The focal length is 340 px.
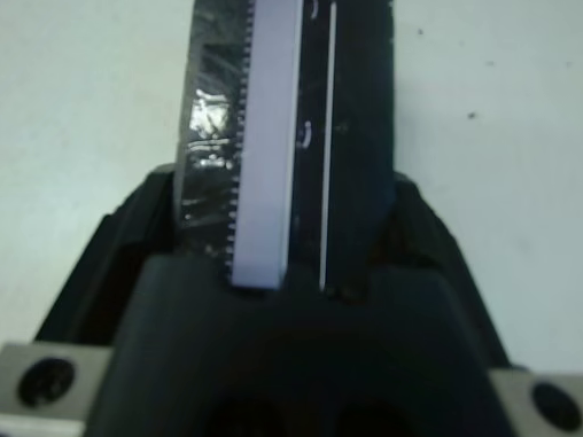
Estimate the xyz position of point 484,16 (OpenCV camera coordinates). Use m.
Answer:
(0.110, -0.115, 0.192)

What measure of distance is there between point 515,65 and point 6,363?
238 millimetres

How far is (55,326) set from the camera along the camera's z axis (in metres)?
0.060

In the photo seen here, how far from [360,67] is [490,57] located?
0.138m

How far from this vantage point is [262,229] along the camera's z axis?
85mm

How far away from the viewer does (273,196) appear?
8.6 cm

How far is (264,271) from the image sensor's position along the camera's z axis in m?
0.083

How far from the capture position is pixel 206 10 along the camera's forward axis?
93 millimetres

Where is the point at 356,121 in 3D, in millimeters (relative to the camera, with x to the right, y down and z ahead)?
(17, -26, 90)

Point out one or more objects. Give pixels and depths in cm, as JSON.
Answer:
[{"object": "lid", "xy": [303, 118], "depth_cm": 8.9}]

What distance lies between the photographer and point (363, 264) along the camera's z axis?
0.278 ft

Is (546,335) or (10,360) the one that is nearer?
(10,360)

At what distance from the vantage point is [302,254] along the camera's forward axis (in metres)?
0.084

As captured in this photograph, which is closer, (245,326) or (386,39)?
(245,326)

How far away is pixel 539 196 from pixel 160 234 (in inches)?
6.99

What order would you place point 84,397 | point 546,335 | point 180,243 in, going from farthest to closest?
point 546,335
point 180,243
point 84,397

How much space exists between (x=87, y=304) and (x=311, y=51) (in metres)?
0.082

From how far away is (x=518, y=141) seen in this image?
0.176 meters
